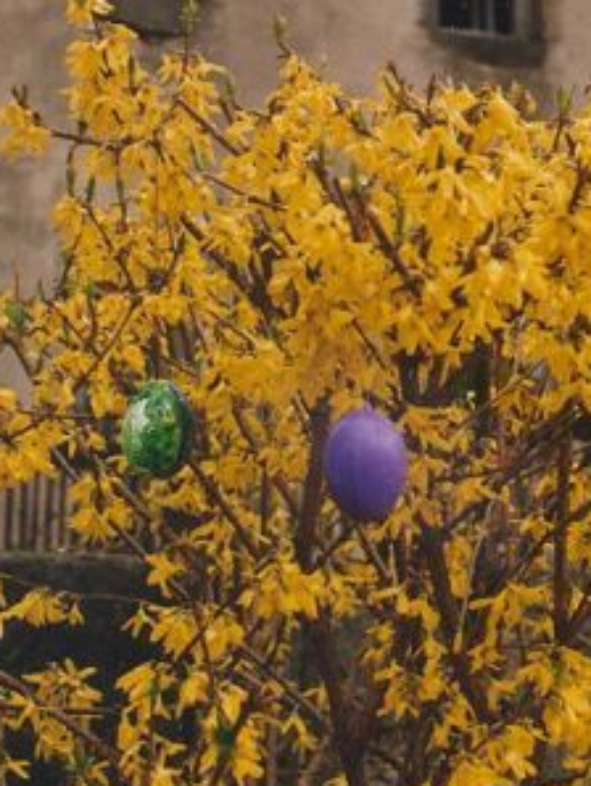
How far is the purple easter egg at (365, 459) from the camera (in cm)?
296.7
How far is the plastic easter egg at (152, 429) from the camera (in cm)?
324.2
